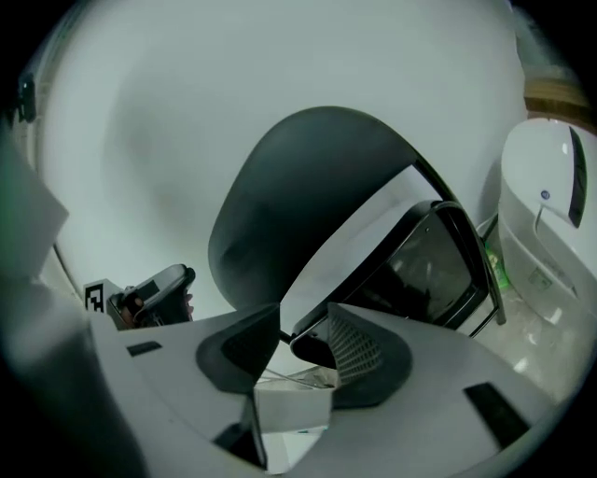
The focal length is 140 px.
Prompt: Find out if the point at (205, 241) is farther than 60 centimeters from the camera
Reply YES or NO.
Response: NO

